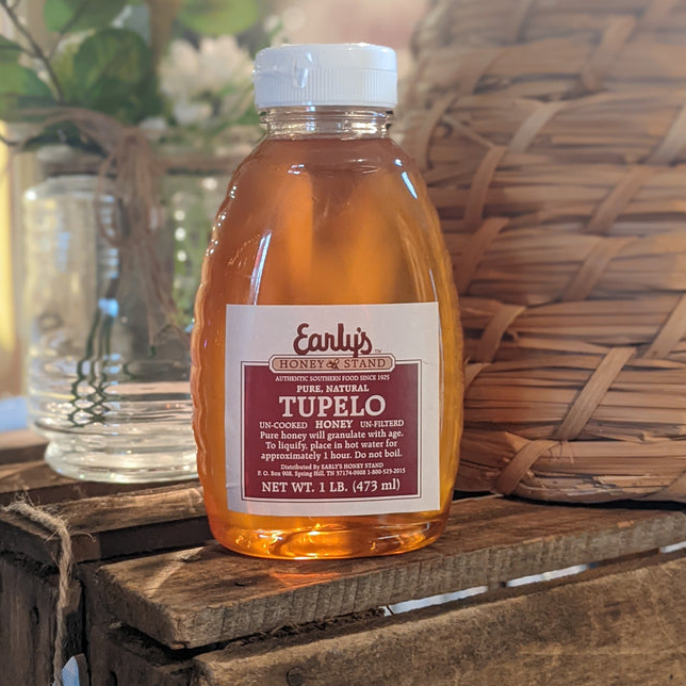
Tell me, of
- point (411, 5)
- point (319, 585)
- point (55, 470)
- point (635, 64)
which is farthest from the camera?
point (411, 5)

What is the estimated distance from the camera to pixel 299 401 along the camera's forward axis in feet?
1.36

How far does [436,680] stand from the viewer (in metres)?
0.42

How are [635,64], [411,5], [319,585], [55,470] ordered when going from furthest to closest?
1. [411,5]
2. [55,470]
3. [635,64]
4. [319,585]

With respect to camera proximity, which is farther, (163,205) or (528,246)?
(163,205)

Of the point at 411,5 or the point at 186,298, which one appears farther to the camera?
the point at 411,5

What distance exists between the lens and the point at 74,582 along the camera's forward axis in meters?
0.44

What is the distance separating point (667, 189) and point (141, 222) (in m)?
0.28

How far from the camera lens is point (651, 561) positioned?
0.51 metres

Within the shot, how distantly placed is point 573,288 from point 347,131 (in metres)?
0.15

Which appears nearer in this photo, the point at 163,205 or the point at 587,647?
the point at 587,647

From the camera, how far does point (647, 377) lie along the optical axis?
0.51 metres

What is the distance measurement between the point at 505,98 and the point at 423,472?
203mm

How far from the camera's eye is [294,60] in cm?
42

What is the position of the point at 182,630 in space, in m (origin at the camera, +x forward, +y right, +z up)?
(0.38, -0.06, -0.10)

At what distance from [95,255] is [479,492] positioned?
0.26 metres

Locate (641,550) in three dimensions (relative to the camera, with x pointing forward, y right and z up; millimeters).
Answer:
(510, 143, -99)

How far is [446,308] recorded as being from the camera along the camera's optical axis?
447 mm

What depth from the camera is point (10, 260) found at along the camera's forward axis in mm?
1448

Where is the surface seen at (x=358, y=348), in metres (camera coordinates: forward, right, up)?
(0.42, 0.01, 0.00)

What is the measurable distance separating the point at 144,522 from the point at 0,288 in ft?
3.55

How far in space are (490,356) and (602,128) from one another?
124mm

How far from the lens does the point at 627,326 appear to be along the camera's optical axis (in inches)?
20.1
